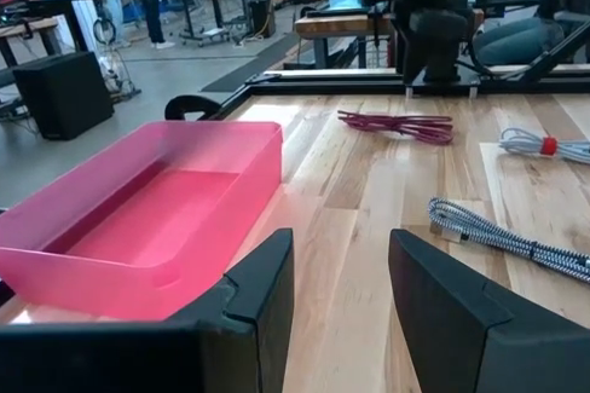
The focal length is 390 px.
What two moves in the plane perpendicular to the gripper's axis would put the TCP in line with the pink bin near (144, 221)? 192 mm left, 124 mm down
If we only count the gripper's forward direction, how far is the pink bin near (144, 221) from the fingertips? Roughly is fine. 274 mm
